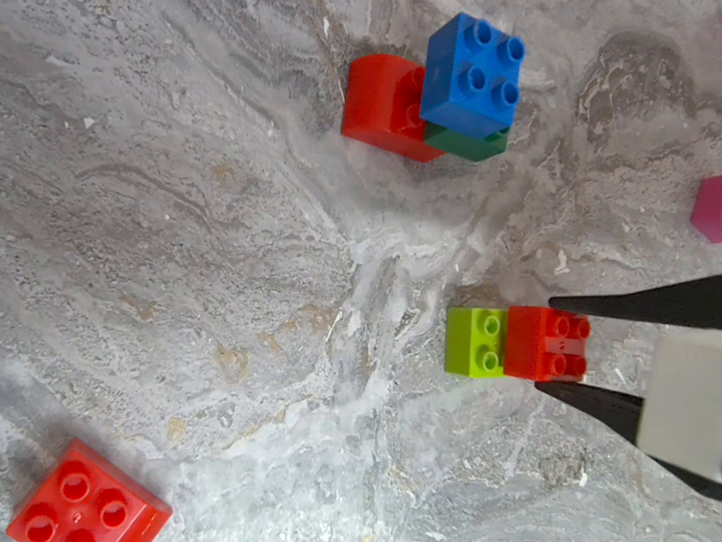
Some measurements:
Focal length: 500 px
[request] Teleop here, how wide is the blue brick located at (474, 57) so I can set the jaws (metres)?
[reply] 0.034 metres.
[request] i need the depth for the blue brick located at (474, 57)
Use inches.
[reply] 7.3 inches.
